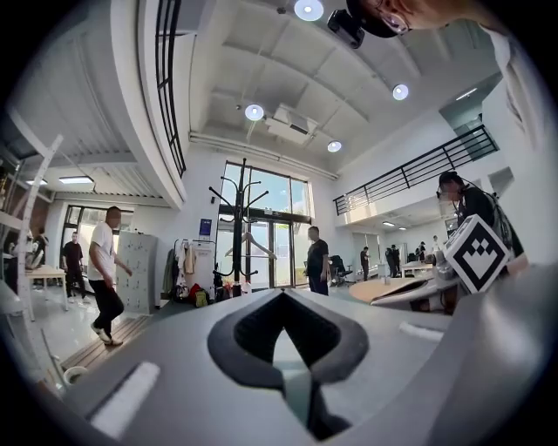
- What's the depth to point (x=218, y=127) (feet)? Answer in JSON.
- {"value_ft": 13}
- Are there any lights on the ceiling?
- Yes, there are.
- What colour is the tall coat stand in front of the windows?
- The coat stand is black.
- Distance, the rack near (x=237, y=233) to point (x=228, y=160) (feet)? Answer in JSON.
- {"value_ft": 14}
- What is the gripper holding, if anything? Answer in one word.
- Nothing
